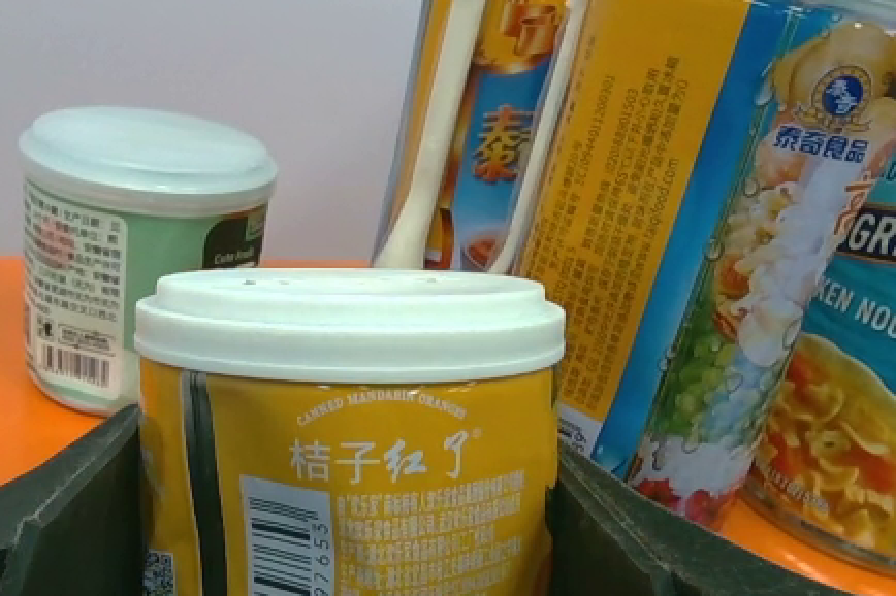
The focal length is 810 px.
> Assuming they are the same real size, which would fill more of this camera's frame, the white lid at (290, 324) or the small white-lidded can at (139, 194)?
The white lid.
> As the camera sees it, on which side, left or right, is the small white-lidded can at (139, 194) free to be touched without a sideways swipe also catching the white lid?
Left.
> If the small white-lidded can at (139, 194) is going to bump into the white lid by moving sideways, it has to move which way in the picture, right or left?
Right.
